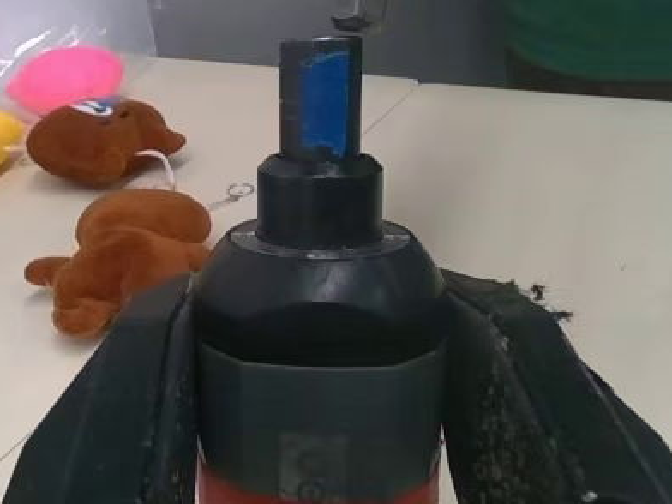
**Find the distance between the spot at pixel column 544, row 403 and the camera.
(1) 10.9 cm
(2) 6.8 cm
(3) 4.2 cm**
(2)

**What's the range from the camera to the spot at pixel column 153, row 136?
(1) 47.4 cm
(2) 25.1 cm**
(1)

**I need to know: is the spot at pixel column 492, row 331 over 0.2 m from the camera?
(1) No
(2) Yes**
(1)

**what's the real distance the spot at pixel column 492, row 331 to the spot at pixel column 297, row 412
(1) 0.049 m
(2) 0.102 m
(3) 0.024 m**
(3)

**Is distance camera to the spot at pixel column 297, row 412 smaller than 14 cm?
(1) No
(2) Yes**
(2)

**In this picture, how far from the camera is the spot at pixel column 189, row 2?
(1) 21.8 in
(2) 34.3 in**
(2)

